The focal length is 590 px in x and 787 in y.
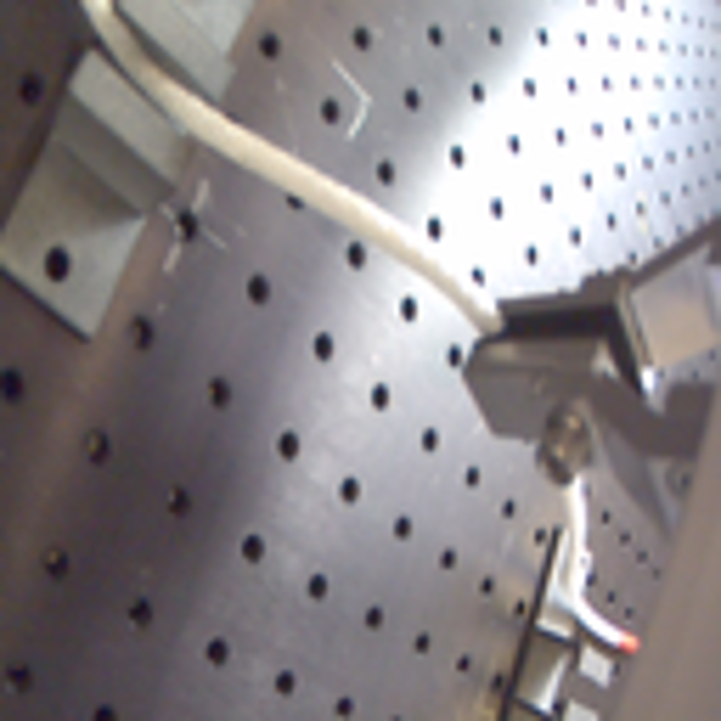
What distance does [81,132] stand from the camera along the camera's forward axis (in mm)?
113

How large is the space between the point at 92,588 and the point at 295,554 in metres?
0.058

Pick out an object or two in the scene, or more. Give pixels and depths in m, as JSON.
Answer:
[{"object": "bracket", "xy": [76, 199], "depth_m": 0.124}]

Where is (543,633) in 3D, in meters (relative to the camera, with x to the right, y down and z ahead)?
(0.074, 0.084, 0.230)

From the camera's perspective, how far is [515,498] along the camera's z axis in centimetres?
22.3

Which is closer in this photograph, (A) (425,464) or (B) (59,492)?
(B) (59,492)

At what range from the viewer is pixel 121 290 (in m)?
0.136

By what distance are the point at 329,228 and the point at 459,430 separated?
7.2cm

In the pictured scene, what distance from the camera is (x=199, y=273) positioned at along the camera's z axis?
14.8 centimetres

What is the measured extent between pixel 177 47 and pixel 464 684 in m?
0.187

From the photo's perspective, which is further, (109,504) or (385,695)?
(385,695)

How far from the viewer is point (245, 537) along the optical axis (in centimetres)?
16.2

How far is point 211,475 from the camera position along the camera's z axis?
15.1cm

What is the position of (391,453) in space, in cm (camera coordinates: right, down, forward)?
(0.8, 2.1, 18.6)

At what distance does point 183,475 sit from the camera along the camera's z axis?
146 millimetres

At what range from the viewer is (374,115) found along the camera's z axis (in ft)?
0.593

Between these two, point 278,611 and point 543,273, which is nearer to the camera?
point 278,611
